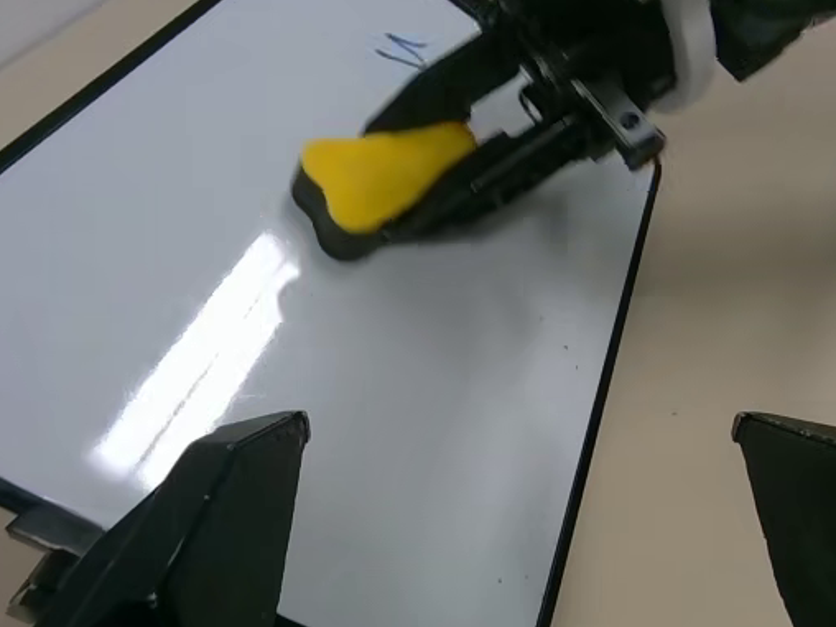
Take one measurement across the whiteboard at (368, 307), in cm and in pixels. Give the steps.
Real span ~ 17.5 cm
Opposite edges: (39, 145), (589, 416)
Span in the image = sqrt((589 - 39)**2 + (416 - 145)**2) = 613 px
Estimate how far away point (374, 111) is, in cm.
22.5
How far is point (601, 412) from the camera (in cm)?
22.9
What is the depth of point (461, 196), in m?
0.213
